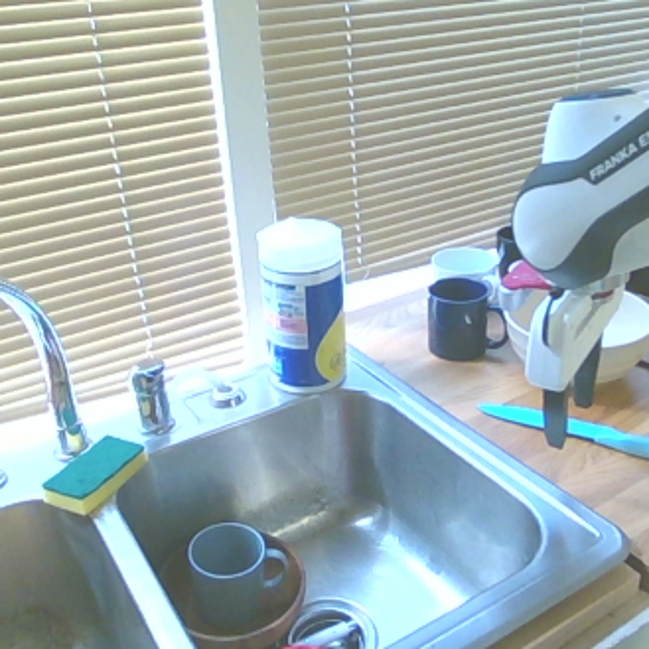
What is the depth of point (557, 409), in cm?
76.9
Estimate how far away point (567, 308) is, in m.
0.706
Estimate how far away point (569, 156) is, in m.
0.683
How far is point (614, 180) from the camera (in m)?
0.537
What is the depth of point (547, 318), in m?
0.690
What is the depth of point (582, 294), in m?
0.730
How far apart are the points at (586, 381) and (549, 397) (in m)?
0.104
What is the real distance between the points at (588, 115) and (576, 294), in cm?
16.6
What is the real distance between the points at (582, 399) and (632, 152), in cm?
40.9
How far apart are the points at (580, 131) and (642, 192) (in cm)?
16.7
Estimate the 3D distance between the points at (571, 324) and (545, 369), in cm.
4.7
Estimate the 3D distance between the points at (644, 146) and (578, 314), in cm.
23.9
